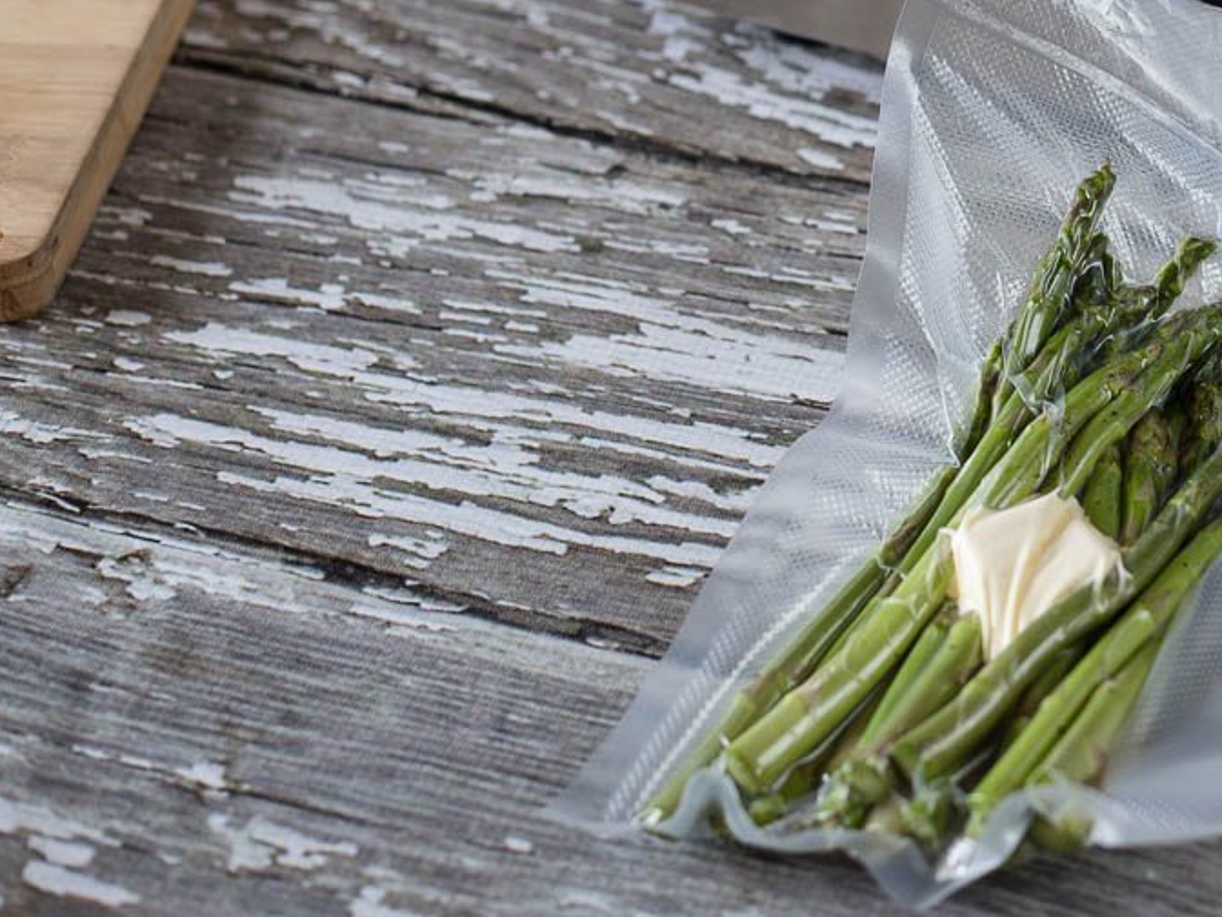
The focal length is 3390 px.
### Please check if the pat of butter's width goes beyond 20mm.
yep

